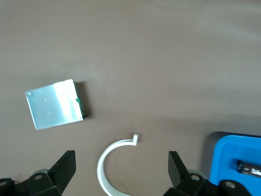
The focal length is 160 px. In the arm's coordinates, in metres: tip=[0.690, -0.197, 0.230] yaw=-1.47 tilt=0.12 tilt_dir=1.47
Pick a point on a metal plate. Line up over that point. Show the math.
Metal plate: pixel (54, 104)
Going straight down, the gripper lands at: (138, 118)
Error right in the image ≈ -0.199 m
Error up in the image ≈ 0.041 m
Image right, in the arm's axes = (cos(yaw), sin(yaw)) = (cos(-1.47), sin(-1.47)) = (0.101, -0.995)
Image up, in the arm's axes = (-sin(yaw), cos(yaw)) = (0.995, 0.101)
Move = error right × image right + error up × image up = -0.199 × (0.101, -0.995) + 0.041 × (0.995, 0.101) = (0.021, 0.202) m
New position = tip + move = (0.690, -0.197) + (0.021, 0.202) = (0.711, 0.005) m
Length of the move = √(0.021² + 0.202²) = 0.203 m
Already lined up (within 0.02 m)? 0.203 ≥ 0.02, so no
